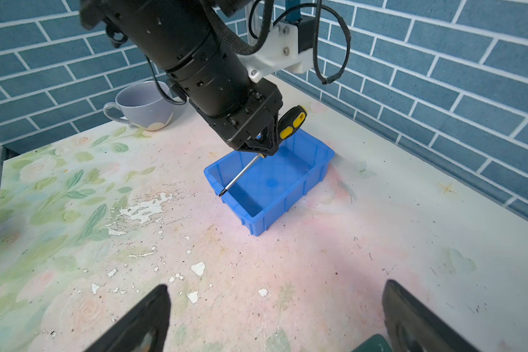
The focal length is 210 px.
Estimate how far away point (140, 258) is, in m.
0.33
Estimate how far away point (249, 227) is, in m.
0.33
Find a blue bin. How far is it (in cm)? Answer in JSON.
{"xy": [283, 176], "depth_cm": 43.4}
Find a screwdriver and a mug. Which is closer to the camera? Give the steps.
Screwdriver: pixel (291, 120), depth ~ 22.5 cm
Mug: pixel (147, 111), depth ~ 49.3 cm
Comparison: 22.5 < 49.3
Closer: screwdriver
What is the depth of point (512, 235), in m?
0.34
